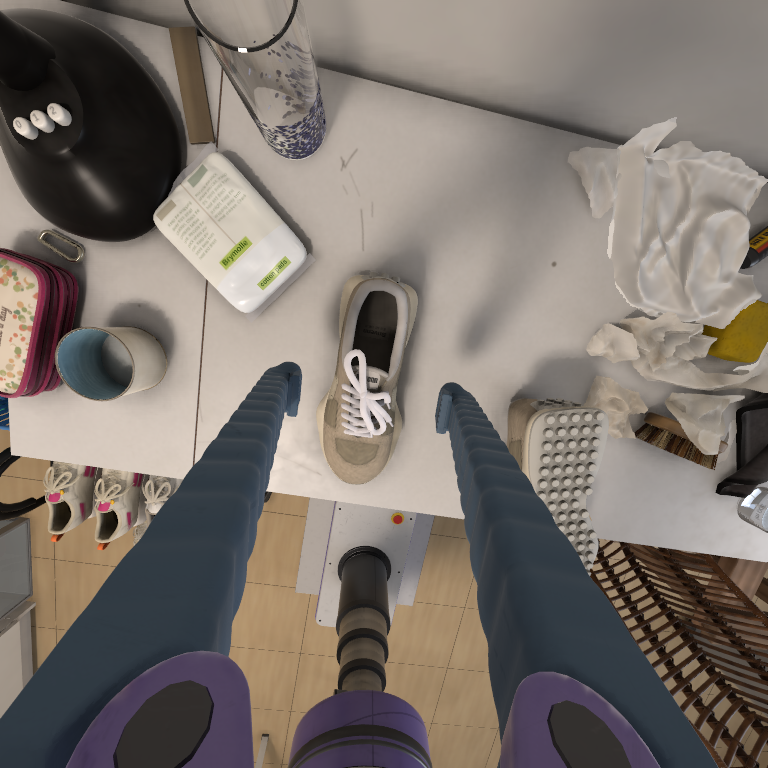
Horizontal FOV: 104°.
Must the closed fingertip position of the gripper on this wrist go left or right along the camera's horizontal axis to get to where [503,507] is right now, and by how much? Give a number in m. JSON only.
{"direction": "right", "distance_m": 0.054}

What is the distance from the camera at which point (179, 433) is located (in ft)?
1.367

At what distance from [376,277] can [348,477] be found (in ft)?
0.822

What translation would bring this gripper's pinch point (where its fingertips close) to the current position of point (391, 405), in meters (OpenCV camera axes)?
(0.023, 0.013, 0.053)

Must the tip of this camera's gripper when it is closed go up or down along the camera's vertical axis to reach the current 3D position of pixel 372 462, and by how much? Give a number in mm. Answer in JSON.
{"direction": "down", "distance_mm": 88}

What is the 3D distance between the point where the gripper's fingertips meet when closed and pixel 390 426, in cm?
8.3

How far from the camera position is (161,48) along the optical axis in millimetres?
330

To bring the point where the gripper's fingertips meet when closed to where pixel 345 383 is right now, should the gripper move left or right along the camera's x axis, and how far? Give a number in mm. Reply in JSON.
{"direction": "left", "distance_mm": 28}

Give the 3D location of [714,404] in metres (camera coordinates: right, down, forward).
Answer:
(0.467, 0.029, 0.422)

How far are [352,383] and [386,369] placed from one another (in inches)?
3.54

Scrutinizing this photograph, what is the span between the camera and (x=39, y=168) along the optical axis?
303 millimetres

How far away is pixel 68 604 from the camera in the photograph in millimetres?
1347

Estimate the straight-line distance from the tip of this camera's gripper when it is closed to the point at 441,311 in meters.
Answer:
0.172

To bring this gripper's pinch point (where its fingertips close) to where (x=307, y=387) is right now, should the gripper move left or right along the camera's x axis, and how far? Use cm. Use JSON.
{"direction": "left", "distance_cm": 9.2}

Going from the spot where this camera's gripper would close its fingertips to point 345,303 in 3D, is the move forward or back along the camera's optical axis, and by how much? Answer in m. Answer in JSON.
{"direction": "forward", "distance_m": 0.063}

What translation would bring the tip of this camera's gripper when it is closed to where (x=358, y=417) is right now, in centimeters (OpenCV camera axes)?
(-1.6, 2.7, 4.5)

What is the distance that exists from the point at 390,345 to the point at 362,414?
104mm

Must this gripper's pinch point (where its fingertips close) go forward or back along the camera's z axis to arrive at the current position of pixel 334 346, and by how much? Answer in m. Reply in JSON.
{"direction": "forward", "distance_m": 0.100}

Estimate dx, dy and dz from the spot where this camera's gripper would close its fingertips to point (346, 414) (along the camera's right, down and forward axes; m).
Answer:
(-0.029, 0.023, 0.040)

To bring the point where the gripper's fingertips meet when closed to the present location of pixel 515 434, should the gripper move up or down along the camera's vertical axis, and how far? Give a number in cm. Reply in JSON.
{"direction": "down", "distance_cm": 5.2}
